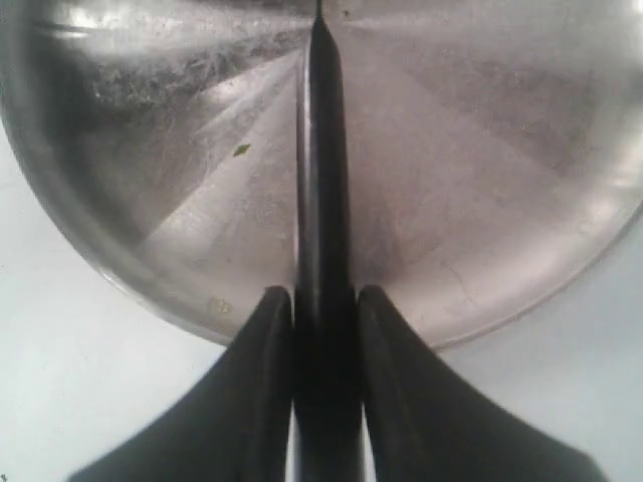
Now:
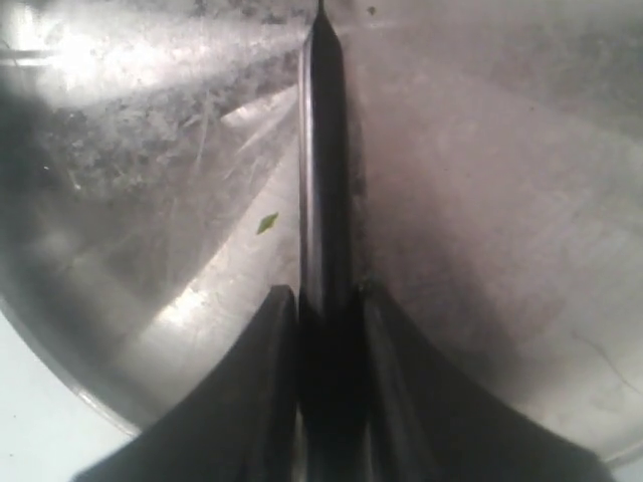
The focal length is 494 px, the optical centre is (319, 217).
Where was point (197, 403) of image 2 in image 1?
on the gripper
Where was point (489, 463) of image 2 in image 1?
on the gripper
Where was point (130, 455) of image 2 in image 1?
on the gripper
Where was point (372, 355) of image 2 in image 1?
on the gripper
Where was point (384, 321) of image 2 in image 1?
on the gripper
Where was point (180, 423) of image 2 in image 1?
on the gripper
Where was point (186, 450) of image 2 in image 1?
on the gripper
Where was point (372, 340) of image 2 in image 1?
on the gripper
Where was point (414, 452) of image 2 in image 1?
on the gripper
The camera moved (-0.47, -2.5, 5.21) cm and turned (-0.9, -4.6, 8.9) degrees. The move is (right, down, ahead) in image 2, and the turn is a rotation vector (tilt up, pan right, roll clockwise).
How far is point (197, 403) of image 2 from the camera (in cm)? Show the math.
Match in image 1: it moves with the camera, so can't triangulate
Depth by eye ≈ 7.7 cm
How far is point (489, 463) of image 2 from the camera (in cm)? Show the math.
Match in image 1: it moves with the camera, so can't triangulate
Depth by eye ≈ 5.7 cm
